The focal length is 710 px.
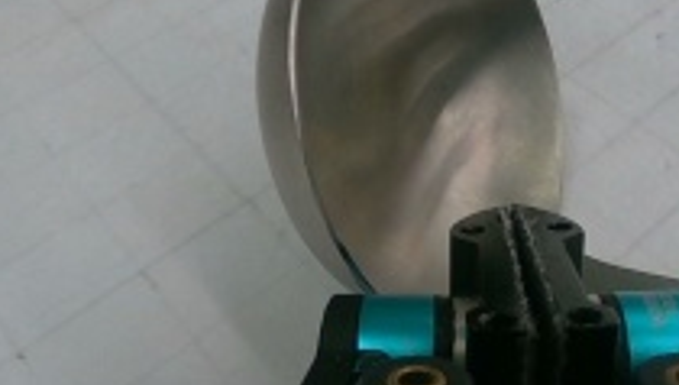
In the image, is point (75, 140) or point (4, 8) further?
point (4, 8)

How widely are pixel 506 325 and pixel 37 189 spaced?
0.374 ft

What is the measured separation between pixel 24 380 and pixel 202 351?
3.0 centimetres

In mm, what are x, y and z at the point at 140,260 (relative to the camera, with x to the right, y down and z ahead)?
(-37, 13, 138)

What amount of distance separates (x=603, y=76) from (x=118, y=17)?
11.9 centimetres

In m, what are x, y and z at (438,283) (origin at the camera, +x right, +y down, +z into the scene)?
(0.015, 0.014, 0.106)

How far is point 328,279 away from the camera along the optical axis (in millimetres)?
129

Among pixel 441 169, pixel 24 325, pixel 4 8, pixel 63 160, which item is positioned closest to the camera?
pixel 441 169

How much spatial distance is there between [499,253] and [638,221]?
0.06 meters

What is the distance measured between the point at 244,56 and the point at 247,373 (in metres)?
0.08

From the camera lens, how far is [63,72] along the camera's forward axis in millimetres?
176

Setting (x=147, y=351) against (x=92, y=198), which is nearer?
(x=147, y=351)

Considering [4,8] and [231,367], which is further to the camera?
[4,8]

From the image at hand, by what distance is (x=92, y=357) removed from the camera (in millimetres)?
126

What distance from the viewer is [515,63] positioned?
118 mm

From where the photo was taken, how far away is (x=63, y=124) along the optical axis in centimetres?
16.4

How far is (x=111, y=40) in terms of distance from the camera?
181 mm

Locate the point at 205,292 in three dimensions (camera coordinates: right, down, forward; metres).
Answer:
(-0.024, 0.018, 0.131)

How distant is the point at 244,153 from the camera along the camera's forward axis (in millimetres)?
151

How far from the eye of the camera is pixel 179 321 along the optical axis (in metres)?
0.13

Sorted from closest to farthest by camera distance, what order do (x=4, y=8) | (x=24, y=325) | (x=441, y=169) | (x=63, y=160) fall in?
(x=441, y=169) < (x=24, y=325) < (x=63, y=160) < (x=4, y=8)

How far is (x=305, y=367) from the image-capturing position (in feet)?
0.39
